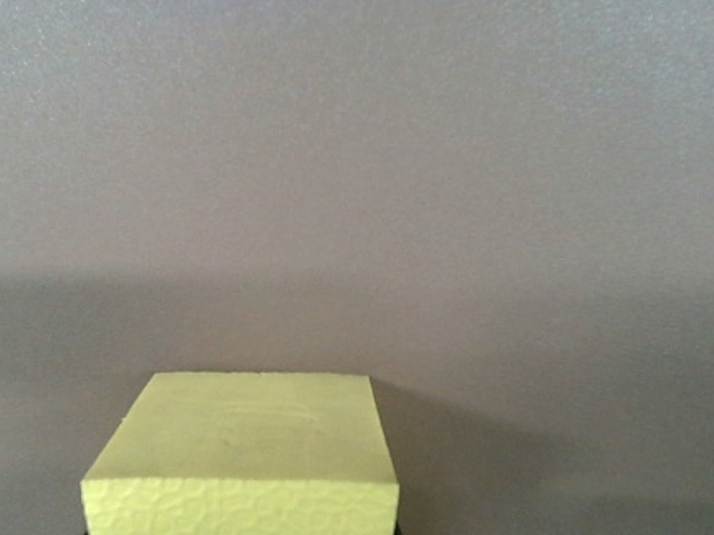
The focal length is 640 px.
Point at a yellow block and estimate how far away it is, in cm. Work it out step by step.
Position in the image: (241, 492)
Edges: (90, 532), (391, 532)
Apparent size = 391 - 90 = 301 px
Physical size ≈ 5.6 cm
Depth = focal length × physical size / apparent size = 640 × 5.6 / 301 = 11.9 cm
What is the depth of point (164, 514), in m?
0.118
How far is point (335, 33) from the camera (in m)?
0.156
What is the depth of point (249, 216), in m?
0.168
